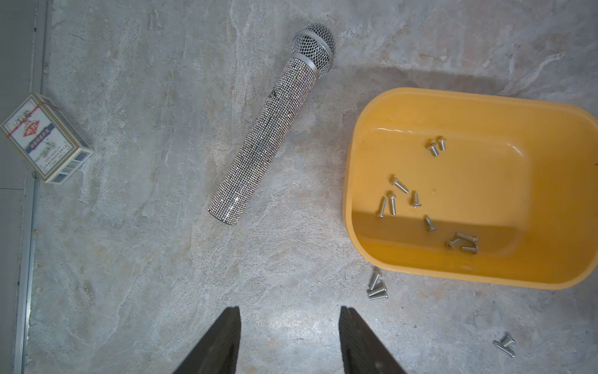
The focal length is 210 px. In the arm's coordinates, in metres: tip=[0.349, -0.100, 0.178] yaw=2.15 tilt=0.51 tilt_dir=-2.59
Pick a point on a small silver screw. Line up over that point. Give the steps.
Small silver screw: pixel (395, 182)
Spot straight below the gripper: (291, 242)
Offset right in the image ≈ 0.127 m
Offset up in the image ≈ 0.069 m
Image right, in the arm's axes = (cos(yaw), sin(yaw)) = (cos(2.15), sin(2.15)) = (-0.547, 0.837)
Image up, in the arm's axes = (-sin(yaw), cos(yaw)) = (-0.837, -0.547)
Move = offset right * image right + offset up * image up = 0.127 * (-0.547, 0.837) + 0.069 * (-0.837, -0.547) = (-0.127, 0.069) m
Goal = tip + move = (0.349, -0.100) + (-0.127, 0.069) = (0.222, -0.031) m
Distance to move = sqrt((-0.127)^2 + 0.069^2) = 0.145 m
Lined up before moving (within 0.02 m)? 0.145 >= 0.02, so no
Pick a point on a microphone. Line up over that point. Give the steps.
Microphone: pixel (308, 65)
Spot straight below the gripper: (291, 242)
Offset right in the image ≈ 0.020 m
Offset up in the image ≈ 0.182 m
Image right, in the arm's axes = (cos(yaw), sin(yaw)) = (cos(2.15), sin(2.15)) = (-0.547, 0.837)
Image up, in the arm's axes = (-sin(yaw), cos(yaw)) = (-0.837, -0.547)
Move = offset right * image right + offset up * image up = 0.020 * (-0.547, 0.837) + 0.182 * (-0.837, -0.547) = (-0.163, -0.083) m
Goal = tip + move = (0.349, -0.100) + (-0.163, -0.083) = (0.186, -0.183) m
Distance to move = sqrt((-0.163)^2 + (-0.083)^2) = 0.183 m
Lined up before moving (within 0.02 m)? 0.183 >= 0.02, so no
